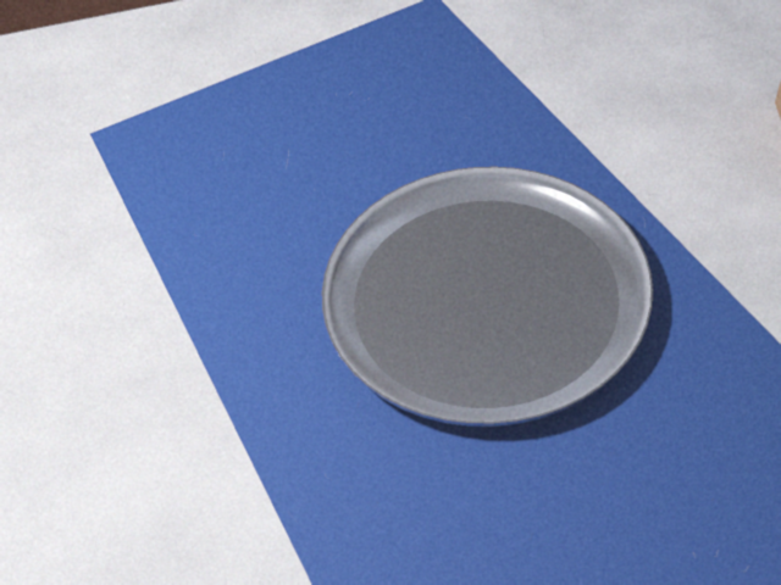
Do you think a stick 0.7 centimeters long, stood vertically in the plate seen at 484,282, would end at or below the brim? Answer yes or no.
yes
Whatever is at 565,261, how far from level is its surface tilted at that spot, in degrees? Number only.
0
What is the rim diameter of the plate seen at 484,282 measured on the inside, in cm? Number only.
17.7
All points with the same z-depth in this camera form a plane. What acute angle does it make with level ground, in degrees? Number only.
39
